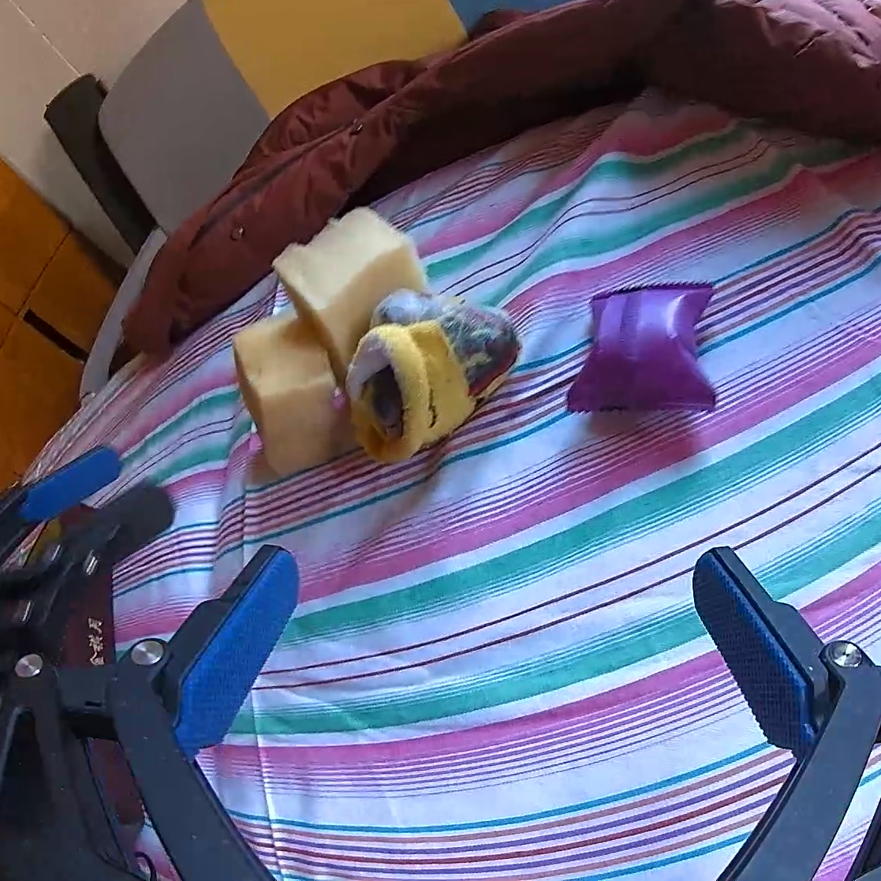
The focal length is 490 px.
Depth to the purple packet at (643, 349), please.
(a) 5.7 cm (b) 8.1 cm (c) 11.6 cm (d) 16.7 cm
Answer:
(d) 16.7 cm
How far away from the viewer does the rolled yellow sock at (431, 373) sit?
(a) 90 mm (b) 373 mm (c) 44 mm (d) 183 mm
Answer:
(d) 183 mm
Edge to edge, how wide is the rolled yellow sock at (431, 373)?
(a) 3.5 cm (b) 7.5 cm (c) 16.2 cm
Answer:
(b) 7.5 cm
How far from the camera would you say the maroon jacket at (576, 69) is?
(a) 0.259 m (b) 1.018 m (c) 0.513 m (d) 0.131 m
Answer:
(a) 0.259 m
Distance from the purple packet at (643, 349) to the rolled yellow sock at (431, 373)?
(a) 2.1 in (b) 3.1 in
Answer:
(b) 3.1 in
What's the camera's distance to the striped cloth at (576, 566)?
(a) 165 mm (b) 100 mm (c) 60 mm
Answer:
(a) 165 mm
